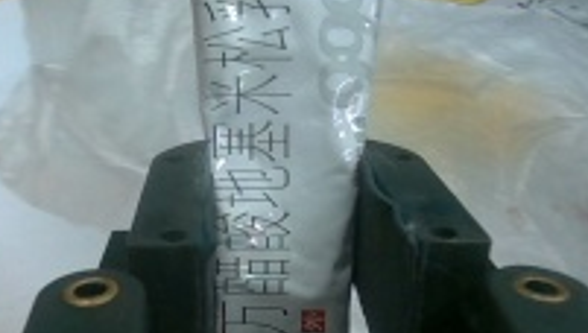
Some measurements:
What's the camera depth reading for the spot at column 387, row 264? 8.7 centimeters
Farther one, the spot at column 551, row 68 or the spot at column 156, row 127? The spot at column 551, row 68
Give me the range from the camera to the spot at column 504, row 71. 43.9 centimeters
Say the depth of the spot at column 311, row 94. 9.2 centimeters
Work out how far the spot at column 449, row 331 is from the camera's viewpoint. 8.0 centimeters
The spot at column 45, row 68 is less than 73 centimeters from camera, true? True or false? True
